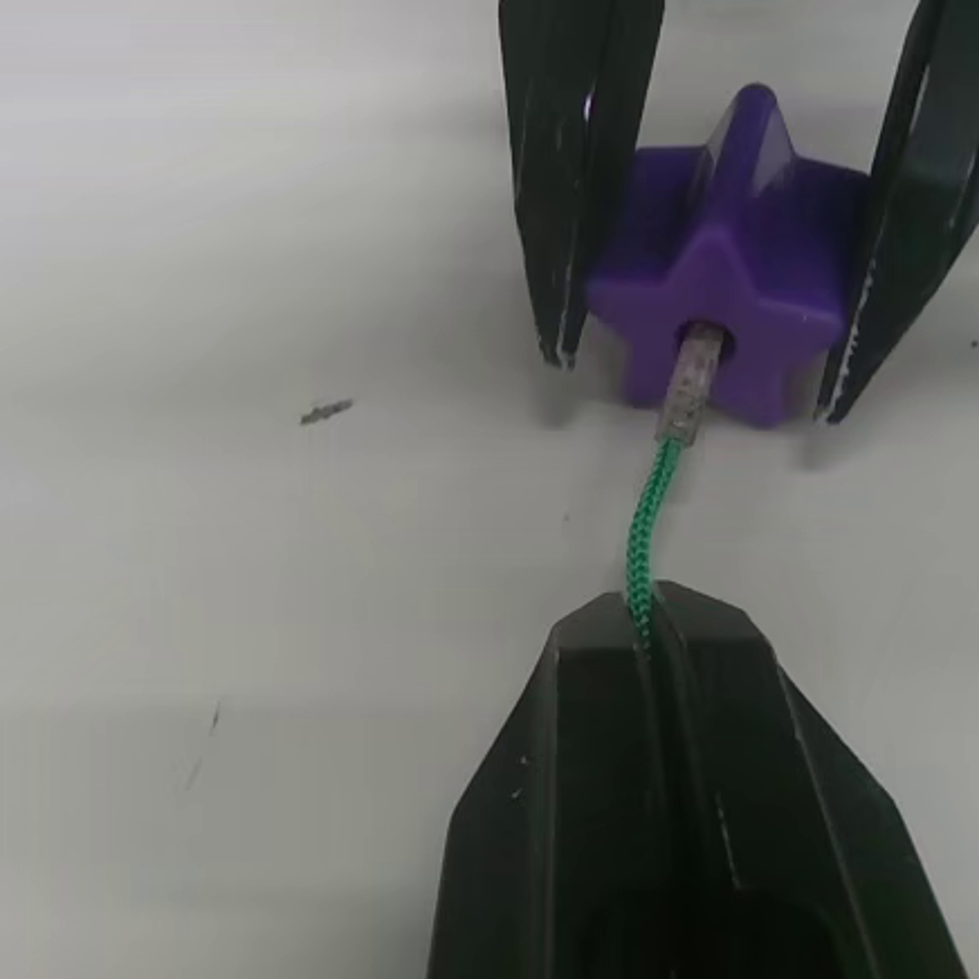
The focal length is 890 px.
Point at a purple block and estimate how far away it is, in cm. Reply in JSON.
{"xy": [724, 263], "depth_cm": 10.3}
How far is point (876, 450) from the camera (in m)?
0.12
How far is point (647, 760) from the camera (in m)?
0.07
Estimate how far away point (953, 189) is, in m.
0.10
